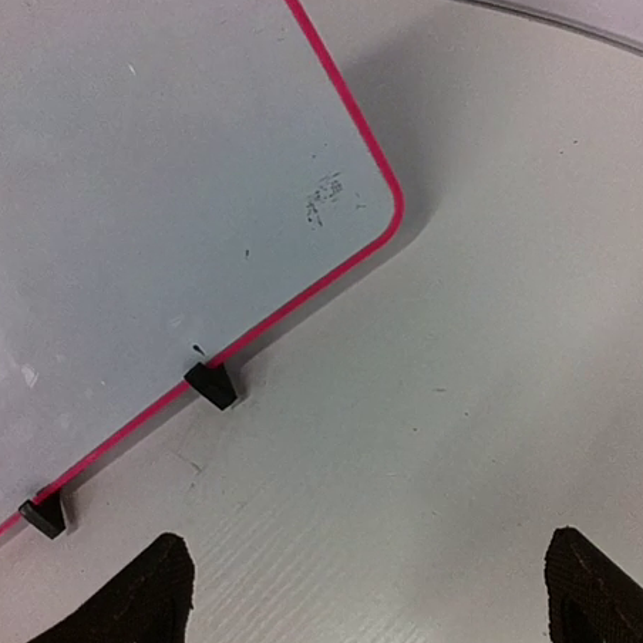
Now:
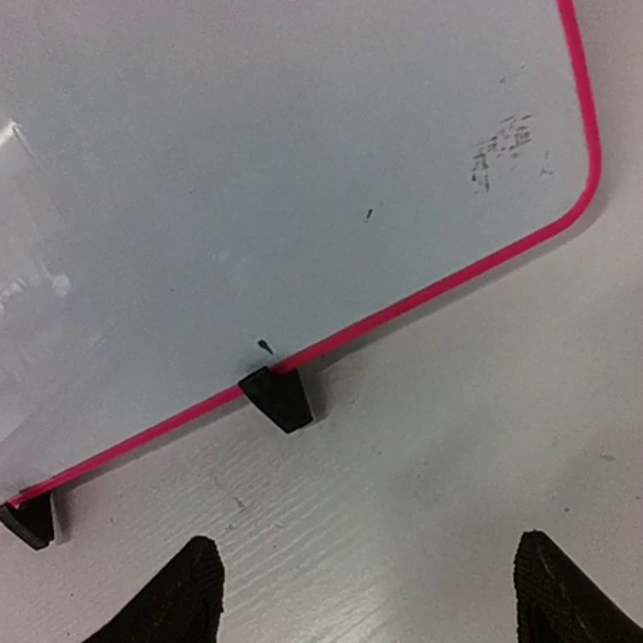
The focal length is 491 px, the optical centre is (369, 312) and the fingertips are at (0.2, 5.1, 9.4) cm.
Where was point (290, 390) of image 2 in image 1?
[221, 379]
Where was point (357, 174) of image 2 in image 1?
[233, 232]
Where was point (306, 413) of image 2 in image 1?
[233, 394]
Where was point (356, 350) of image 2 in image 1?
[261, 348]
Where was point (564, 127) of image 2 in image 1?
[365, 176]
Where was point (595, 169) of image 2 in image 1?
[398, 198]
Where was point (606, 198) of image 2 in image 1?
[427, 210]
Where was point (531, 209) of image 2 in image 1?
[356, 233]
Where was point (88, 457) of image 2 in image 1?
[82, 457]
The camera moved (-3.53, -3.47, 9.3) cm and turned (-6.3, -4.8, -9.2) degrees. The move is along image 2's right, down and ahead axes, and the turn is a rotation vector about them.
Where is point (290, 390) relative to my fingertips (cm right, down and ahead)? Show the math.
Same point in image 1: (221, 379)
Lens distortion: small
Corrected for the turn = (221, 379) rotated by (6.3, 4.8, 9.2) degrees = (261, 303)
Parallax in y = 303 − 390 = -87 px
Pixels from centre = 303 − 312 = -9 px
Depth = (focal length × move down − pixels from centre × move ahead) ÷ parallax = (491 × (-3.47) − (-9) × 9.3) ÷ (-87) = (-1703.77 − (-83.7)) ÷ (-87) = -1620.07 ÷ (-87) = 18.6 cm
Right of the camera = (x − centre x) × depth ÷ focal length = (290 − 369) × 18.6 ÷ 491 = -3.0 cm
Down from the camera = (y − centre y) × depth ÷ focal length = (390 − 312) × 18.6 ÷ 491 = 3.0 cm
From the fingertips = (right, down, depth) − fingertips = (-3.0, 3.0, 18.6) − (0.2, 5.1, 9.4) = (-3.2, -2.1, 9.2) cm
Between the fingers? no
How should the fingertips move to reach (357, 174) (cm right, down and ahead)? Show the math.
Same point in image 1: (233, 232)
Lens distortion: too large to triangulate
Estimated depth ≈ 14.5 cm
Right of the camera = (x − centre x) × depth ÷ focal length = (357 − 369) × 14.5 ÷ 491 = -0.4 cm
Down from the camera = (y − centre y) × depth ÷ focal length = (174 − 312) × 14.5 ÷ 491 = -4.1 cm
From the fingertips = (right, down, depth) − fingertips = (-0.4, -4.1, 14.5) − (0.2, 5.1, 9.4) = (-0.6, -9.2, 5.1) cm
Between the fingers? no
